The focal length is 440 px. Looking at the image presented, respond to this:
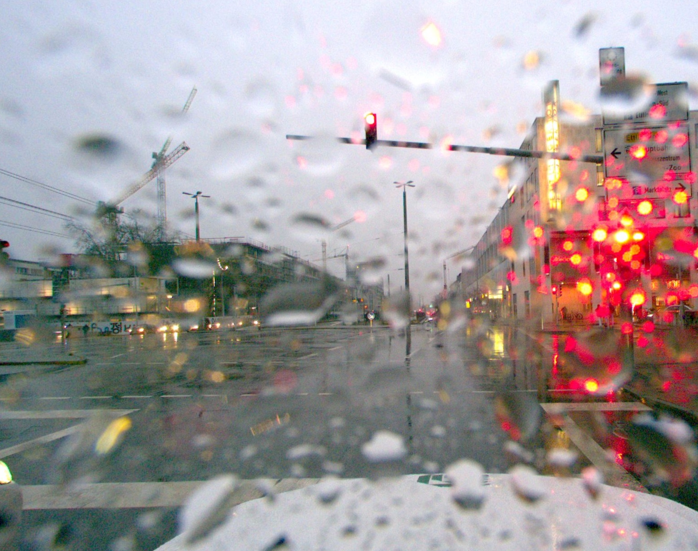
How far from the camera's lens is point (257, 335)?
4454 cm

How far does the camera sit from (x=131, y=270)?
88.1 meters

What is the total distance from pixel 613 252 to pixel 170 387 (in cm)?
1021

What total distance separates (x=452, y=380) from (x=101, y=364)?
10.4 meters

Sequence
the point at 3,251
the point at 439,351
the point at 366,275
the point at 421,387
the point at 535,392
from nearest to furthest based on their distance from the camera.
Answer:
the point at 535,392 < the point at 421,387 < the point at 3,251 < the point at 439,351 < the point at 366,275

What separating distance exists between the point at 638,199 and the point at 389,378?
718 cm

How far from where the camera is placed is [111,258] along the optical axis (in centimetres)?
8779

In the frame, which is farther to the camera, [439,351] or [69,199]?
[439,351]

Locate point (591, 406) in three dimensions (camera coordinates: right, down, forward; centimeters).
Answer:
(365, 194, 590)

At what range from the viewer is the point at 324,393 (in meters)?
8.12

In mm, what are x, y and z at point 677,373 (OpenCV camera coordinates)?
(6892, 2011, 7866)

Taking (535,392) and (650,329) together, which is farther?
(650,329)

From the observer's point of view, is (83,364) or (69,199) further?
(83,364)

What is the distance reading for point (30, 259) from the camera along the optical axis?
1284cm

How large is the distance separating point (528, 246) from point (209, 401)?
46.3 meters

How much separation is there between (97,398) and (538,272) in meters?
44.2

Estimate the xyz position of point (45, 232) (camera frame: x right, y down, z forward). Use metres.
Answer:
(-7.20, -0.99, 12.95)

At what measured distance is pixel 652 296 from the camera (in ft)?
127

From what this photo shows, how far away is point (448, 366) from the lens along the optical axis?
1105 centimetres

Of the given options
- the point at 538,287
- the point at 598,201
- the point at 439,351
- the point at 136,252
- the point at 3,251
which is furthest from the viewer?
the point at 136,252

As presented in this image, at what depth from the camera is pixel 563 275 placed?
44.3 meters

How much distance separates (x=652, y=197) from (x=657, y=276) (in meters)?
42.0

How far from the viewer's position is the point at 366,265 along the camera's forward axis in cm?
4035
